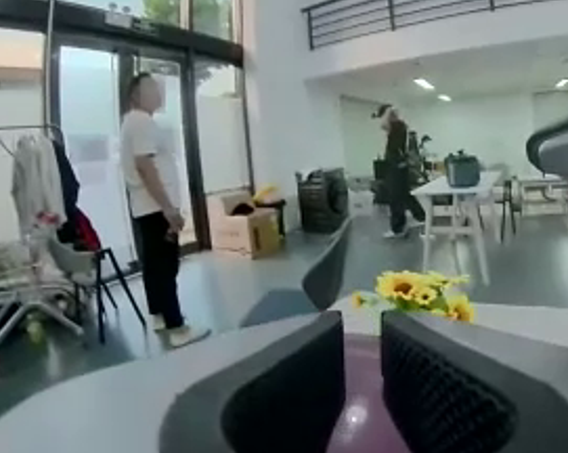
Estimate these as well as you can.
Tell me which of the surface at (428, 59) and the surface at (483, 116) sits nearer to the lens. Reply in plain English. Answer: the surface at (428, 59)
need distance the surface at (541, 11) to the surface at (564, 45)
(Unit: metres) No need to be exact. Reply in plain English. Answer: Around 0.6 meters, point to point.
Work out how far the surface at (564, 45) is from the camera's viewpoint. (Unit: metres) No need to be exact. Reply in plain English. Answer: The camera is 2.7 meters from the surface at (564, 45).
Camera distance of the surface at (525, 170)? (Unit: metres) No need to be exact. Reply in plain English. Answer: Estimated at 5.4 meters.
Tell me how far into the scene the surface at (233, 189) sits, measured from the camera. (Unit: metres) No need to be exact. Reply in plain English. Answer: Estimated at 4.4 meters.
Please give distance of the surface at (428, 59) from the surface at (539, 252). (Unit: metres) No need to be exact. Reply in plain English. Answer: I'd say 3.2 meters.
In three-dimensional space, how far apart are the surface at (233, 189) and the surface at (525, 170)? (Unit: metres) No need to be exact. Reply in plain English. Answer: Approximately 5.9 meters.
